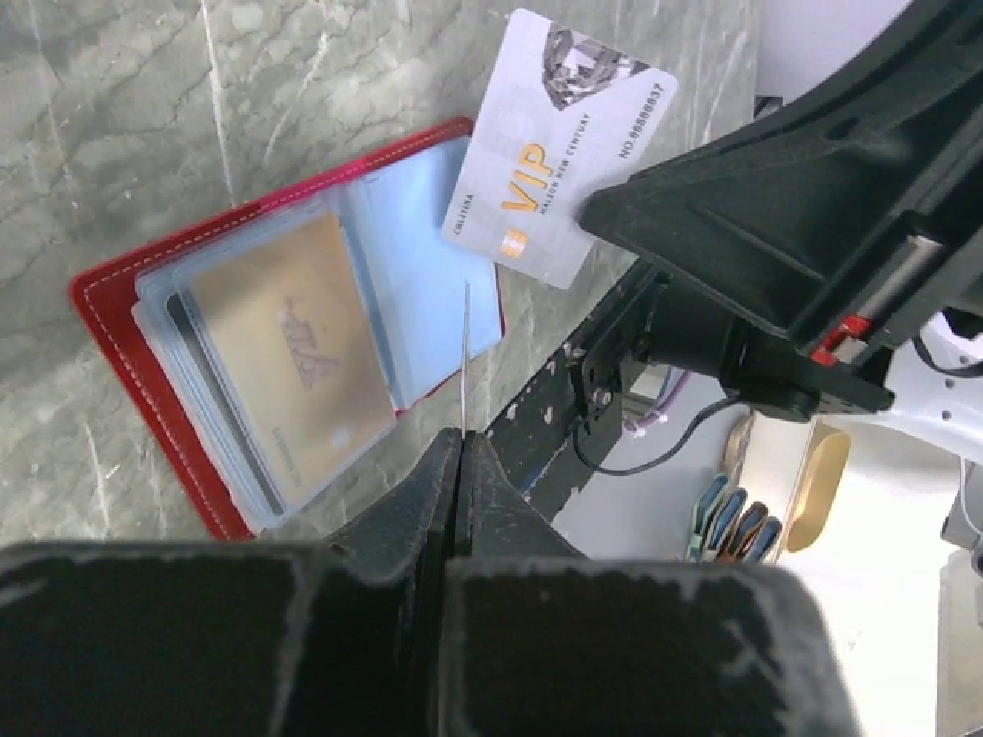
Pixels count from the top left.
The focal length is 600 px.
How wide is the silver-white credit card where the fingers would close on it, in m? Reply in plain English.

The silver-white credit card measures 0.052 m across.

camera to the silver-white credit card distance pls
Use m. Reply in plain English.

The silver-white credit card is at a depth of 0.189 m.

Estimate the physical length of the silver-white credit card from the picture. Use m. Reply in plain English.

Measured end to end, the silver-white credit card is approximately 0.082 m.

